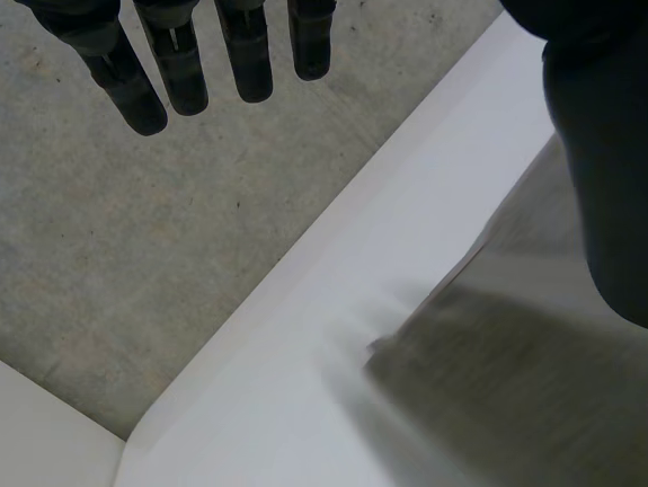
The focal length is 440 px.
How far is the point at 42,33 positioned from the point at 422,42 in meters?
0.53

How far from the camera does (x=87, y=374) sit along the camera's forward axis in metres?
0.60

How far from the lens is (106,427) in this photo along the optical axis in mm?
615

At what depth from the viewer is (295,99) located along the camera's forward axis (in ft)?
2.10

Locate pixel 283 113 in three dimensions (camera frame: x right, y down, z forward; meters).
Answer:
(-0.059, -0.188, 0.639)

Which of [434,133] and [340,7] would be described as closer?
[434,133]

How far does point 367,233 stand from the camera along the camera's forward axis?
1.475 ft

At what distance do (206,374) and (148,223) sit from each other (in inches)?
8.84

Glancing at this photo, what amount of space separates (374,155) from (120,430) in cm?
54.4

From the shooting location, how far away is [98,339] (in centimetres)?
60.4

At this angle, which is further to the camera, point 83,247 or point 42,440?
point 83,247

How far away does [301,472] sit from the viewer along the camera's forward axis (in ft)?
0.84

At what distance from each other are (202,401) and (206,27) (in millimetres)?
481

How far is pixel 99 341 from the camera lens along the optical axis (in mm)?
604

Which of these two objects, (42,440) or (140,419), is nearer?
(42,440)

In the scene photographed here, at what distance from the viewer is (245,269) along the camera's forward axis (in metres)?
0.65

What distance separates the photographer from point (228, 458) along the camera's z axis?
33.5 cm

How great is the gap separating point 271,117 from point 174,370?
0.39m

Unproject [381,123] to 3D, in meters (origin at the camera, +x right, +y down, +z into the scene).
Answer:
(0.088, -0.185, 0.680)

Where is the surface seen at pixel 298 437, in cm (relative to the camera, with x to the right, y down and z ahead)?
(-1.7, 12.5, 28.4)

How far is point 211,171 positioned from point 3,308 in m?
0.32
